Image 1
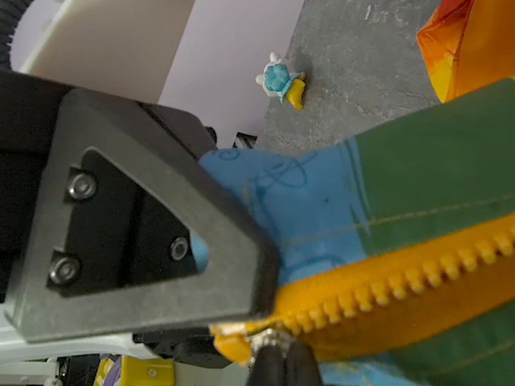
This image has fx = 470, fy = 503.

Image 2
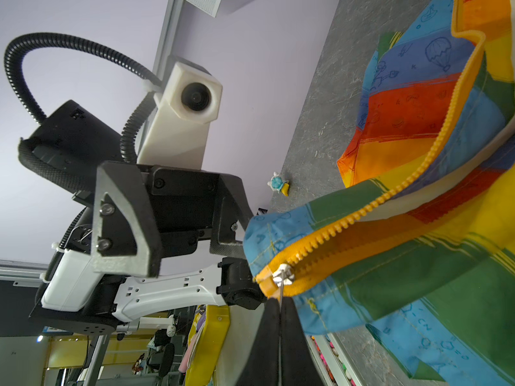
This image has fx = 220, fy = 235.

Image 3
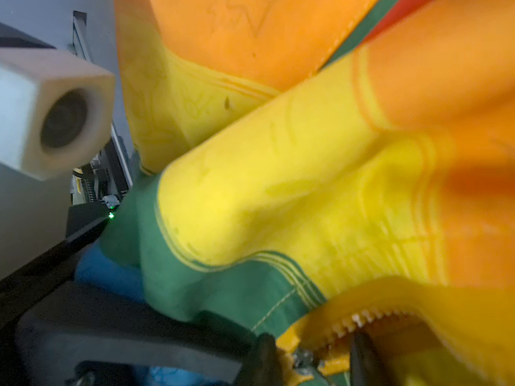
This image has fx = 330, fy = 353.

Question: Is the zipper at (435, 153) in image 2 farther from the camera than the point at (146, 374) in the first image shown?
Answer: No.

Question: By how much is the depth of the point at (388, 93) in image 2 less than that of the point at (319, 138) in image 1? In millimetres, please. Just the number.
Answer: 249

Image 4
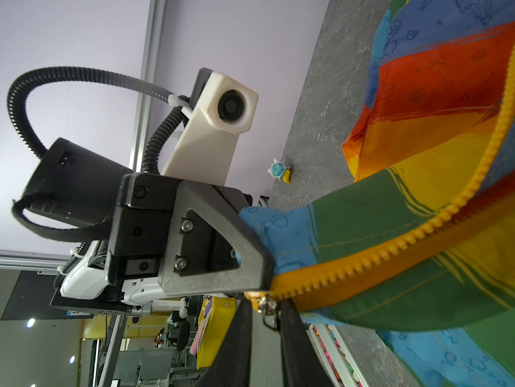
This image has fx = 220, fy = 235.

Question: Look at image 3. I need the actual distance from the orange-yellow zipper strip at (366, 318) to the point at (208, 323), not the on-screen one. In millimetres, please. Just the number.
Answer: 55

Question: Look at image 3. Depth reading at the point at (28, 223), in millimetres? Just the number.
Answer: 129

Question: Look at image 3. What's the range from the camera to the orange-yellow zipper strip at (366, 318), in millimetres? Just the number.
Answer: 80

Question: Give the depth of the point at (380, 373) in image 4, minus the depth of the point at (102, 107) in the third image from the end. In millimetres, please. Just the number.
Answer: -319

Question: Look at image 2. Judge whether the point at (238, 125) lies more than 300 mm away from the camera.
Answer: Yes.

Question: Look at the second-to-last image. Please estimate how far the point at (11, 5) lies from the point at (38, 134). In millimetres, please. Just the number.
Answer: 466

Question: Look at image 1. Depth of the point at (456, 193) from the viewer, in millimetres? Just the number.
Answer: 97

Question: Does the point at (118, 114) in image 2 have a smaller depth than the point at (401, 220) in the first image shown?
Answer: No.

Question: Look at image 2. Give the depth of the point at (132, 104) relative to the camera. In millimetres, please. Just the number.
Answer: 576

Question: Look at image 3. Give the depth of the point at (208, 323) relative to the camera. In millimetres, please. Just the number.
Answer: 114

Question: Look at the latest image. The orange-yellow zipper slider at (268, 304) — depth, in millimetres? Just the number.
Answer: 90

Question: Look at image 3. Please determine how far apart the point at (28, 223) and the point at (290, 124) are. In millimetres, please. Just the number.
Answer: 105

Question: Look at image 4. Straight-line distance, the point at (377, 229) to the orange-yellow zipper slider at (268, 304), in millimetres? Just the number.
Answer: 56

